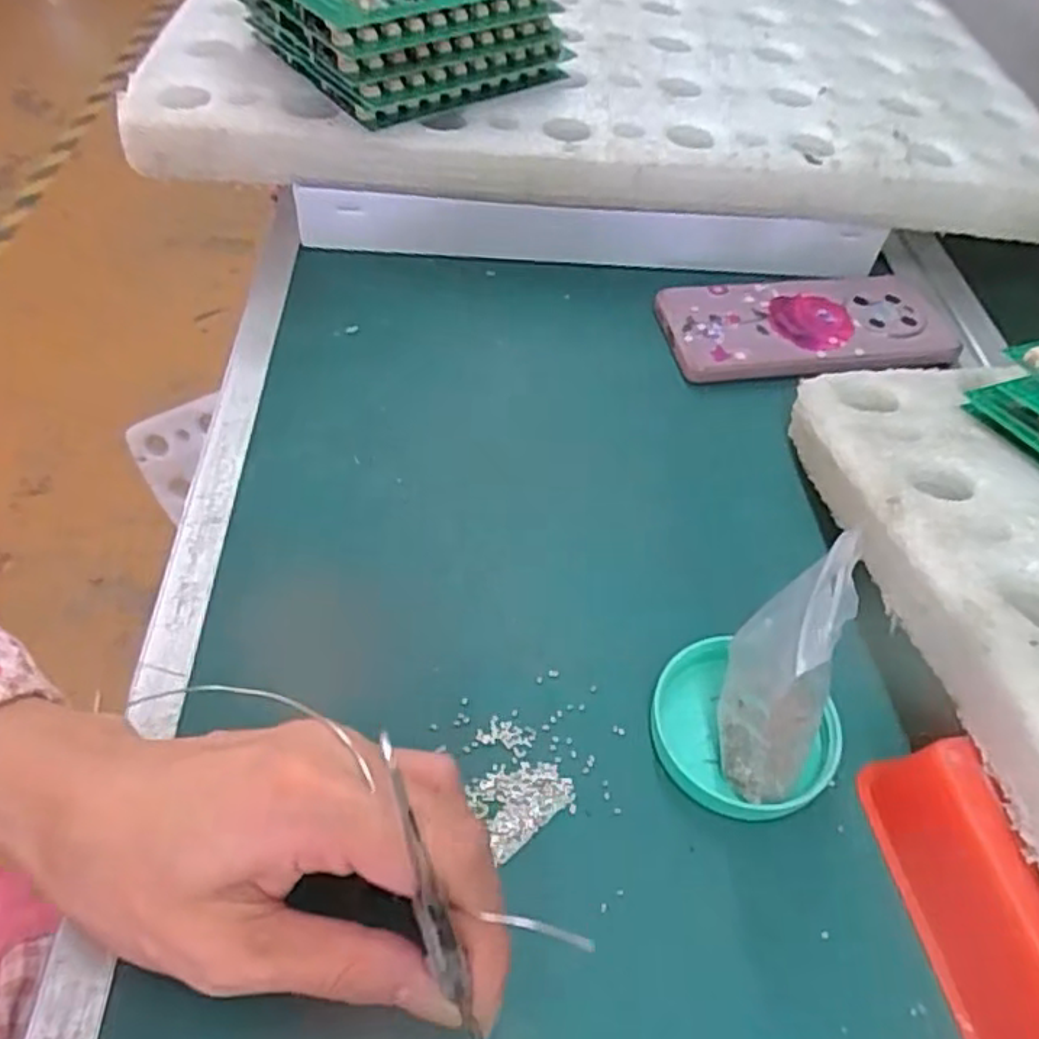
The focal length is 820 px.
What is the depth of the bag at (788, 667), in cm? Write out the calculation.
Edges: (846, 530), (760, 804)
Actual size ≈ 9.4 cm
Size in pixels = √((846 - 760)² + (804 - 530)²) = 287 px
Depth = focal length × actual size / size in pixels = 820 × 9.4 / 287 = 26.9 cm
